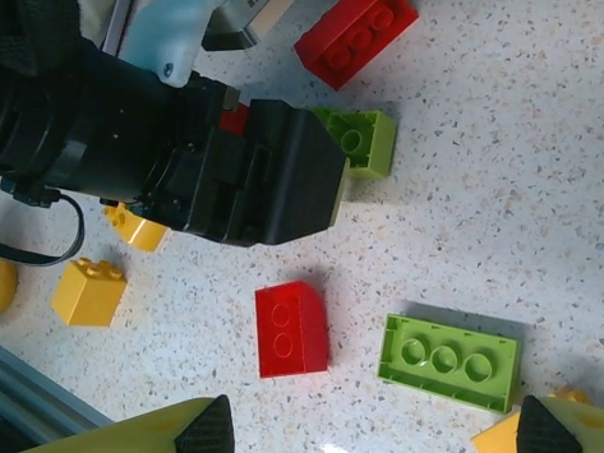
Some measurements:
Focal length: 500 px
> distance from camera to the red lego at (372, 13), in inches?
Looks like 10.4 in.
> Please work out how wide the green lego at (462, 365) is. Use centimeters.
Looks like 3.1 cm.
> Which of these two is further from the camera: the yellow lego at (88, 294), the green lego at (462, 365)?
Probably the yellow lego.
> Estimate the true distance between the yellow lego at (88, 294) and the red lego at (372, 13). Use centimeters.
Estimated: 27.4 cm.
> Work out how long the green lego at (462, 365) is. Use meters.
It's about 0.066 m long.
